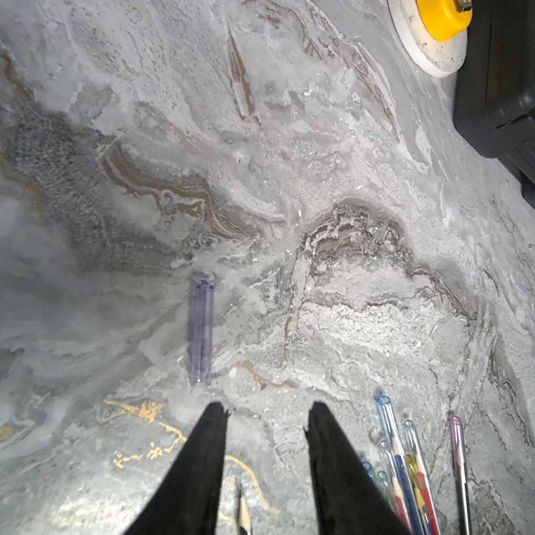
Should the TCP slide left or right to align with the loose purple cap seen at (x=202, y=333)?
Left
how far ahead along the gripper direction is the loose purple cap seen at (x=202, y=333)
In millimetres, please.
Around 59 mm
